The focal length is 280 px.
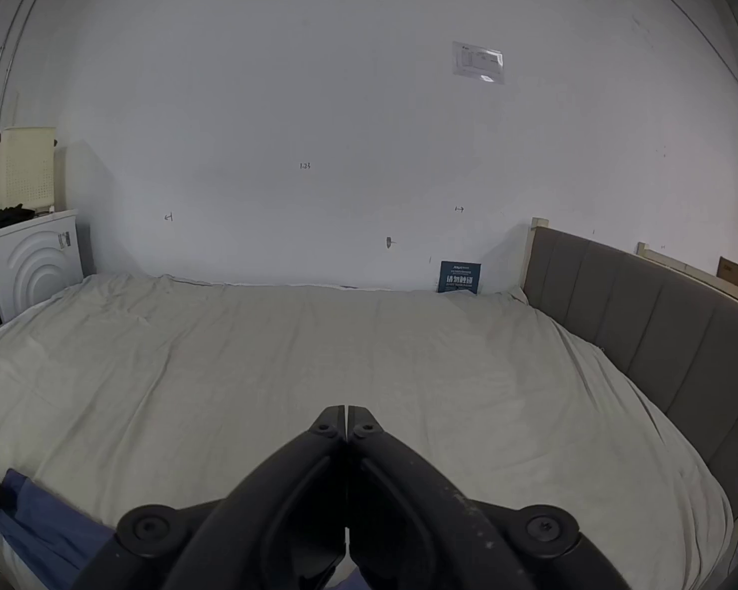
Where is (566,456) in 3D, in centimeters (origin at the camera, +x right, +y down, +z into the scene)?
(33.6, 27.2, 35.5)

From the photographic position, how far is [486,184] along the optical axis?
1.038 meters

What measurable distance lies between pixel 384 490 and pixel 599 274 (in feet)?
2.844

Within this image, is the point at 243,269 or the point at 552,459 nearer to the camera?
the point at 552,459

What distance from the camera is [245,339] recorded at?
654mm

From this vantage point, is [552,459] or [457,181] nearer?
[552,459]

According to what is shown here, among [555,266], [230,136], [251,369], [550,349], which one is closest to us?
[251,369]

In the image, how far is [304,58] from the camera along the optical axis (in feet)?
2.742

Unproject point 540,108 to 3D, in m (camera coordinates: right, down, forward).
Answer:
(0.756, -0.794, 0.911)

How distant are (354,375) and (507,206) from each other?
0.951 metres

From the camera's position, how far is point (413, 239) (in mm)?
1110

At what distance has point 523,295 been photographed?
1040mm

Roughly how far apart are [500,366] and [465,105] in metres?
0.967

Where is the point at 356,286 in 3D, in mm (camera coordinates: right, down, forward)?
(-49, -34, 1168)

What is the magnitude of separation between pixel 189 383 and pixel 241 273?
745 mm

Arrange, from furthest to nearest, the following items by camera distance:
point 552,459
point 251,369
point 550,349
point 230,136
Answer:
point 230,136, point 550,349, point 251,369, point 552,459

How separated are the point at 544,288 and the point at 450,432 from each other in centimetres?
73.8

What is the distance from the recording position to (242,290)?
0.987m

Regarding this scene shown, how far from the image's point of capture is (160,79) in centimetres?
79.6

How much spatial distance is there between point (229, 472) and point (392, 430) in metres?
0.261

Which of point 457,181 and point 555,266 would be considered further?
point 457,181

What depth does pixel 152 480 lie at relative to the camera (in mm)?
264

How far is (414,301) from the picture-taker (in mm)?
991
